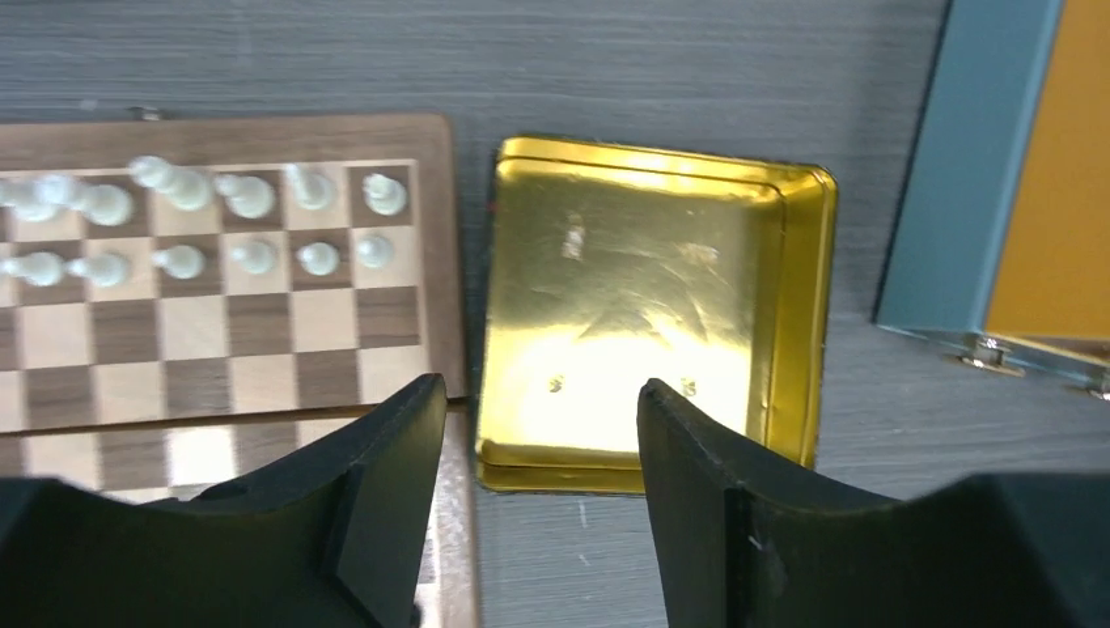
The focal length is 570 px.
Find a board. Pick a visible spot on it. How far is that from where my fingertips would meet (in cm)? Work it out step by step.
Where the fingertips would meet: at (536, 389), depth: about 14.9 cm
Board: at (229, 343), depth: about 27.2 cm
Forward = object depth - fingertip depth = 27.2 - 14.9 = 12.3 cm
Right of the fingertips: about -15.1 cm
Down from the fingertips: about -0.7 cm
Distance = sqrt(forward^2 + right^2 + down^2) = sqrt(12.3^2 + (-15.1)^2 + (-0.7)^2) = 19.5 cm
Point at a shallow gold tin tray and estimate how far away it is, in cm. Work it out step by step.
Position in the image: (664, 245)
Edge pixels: (488, 311), (823, 335)
Apparent size = sqrt((823 - 488)^2 + (335 - 311)^2) = 336 px
Physical size: about 17.3 cm
Distance from the camera = focal length * physical size / apparent size = 570 * 17.3 / 336 = 29.3 cm
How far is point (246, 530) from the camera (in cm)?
5.3
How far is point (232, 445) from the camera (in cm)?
27.3
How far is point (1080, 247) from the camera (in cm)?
25.2
